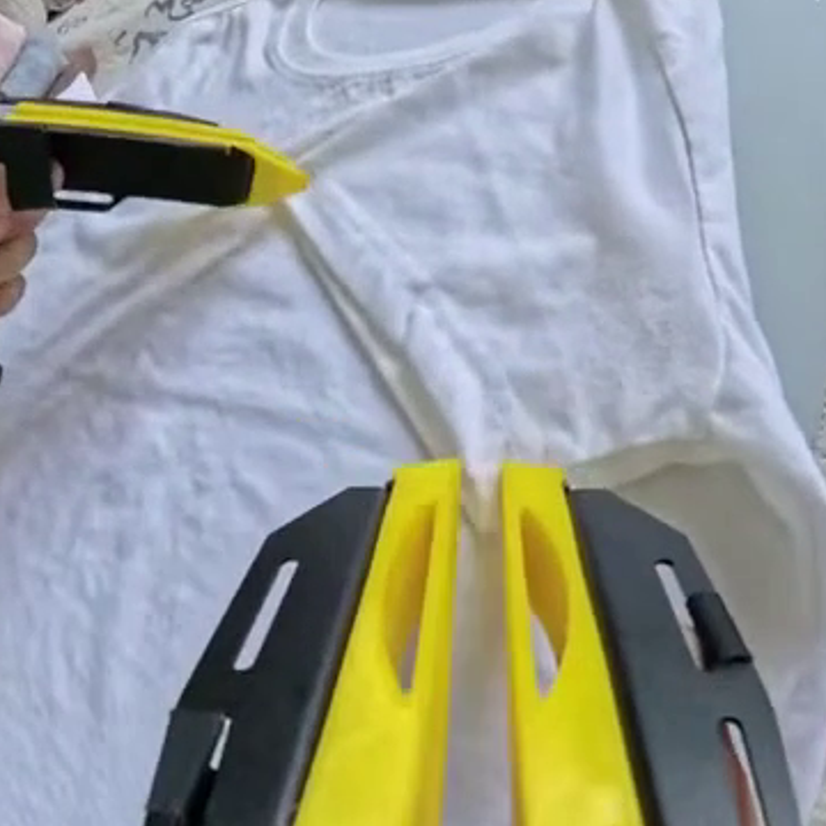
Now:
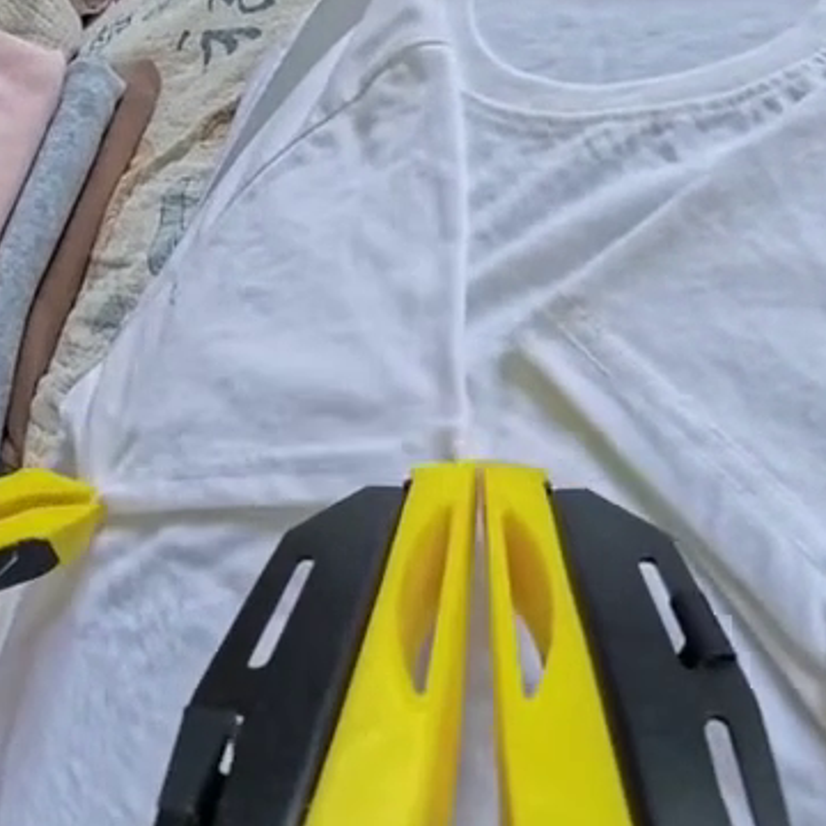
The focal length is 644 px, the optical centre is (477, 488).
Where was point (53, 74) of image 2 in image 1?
[14, 42]
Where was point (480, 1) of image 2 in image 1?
[319, 9]
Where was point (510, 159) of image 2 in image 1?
[296, 102]
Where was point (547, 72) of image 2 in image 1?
[342, 51]
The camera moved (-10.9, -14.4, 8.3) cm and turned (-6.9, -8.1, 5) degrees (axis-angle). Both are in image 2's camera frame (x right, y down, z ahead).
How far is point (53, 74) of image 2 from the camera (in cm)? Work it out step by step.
Same point in image 1: (14, 42)
Lens distortion: too large to triangulate
Estimated depth ≈ 43.5 cm
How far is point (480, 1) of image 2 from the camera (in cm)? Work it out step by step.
Same point in image 1: (319, 9)
Lens distortion: too large to triangulate
Estimated depth ≈ 33.0 cm
